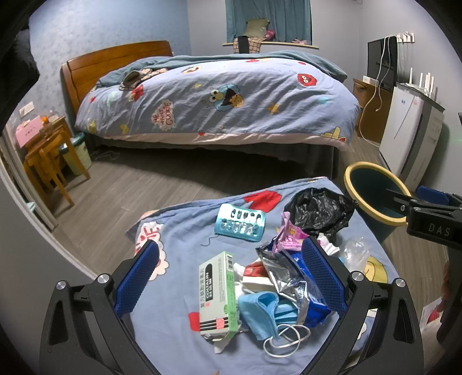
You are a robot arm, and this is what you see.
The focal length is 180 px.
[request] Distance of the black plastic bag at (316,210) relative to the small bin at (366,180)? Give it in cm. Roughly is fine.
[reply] 35 centimetres
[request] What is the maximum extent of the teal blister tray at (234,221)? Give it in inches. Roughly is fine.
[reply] 4 inches
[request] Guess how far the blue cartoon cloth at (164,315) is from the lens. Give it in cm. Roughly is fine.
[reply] 23 centimetres
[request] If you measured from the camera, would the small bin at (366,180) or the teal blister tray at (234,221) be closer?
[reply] the teal blister tray
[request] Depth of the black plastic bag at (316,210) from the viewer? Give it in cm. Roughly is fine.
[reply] 33 centimetres
